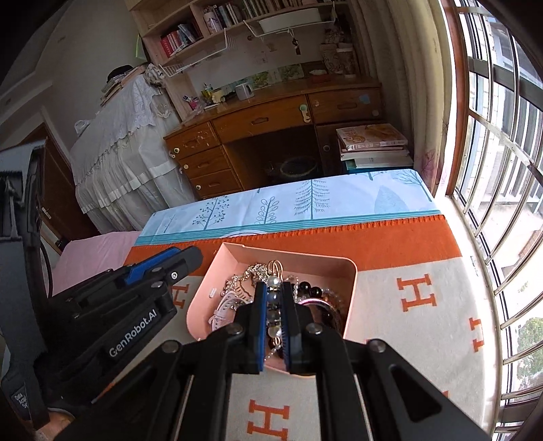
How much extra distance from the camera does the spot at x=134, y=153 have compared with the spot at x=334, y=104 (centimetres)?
26.6 cm
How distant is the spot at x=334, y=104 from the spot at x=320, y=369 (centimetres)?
96.3 cm
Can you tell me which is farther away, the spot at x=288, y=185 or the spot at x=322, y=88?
the spot at x=322, y=88
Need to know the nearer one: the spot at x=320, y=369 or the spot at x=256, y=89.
the spot at x=320, y=369
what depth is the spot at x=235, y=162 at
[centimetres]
114.4 cm
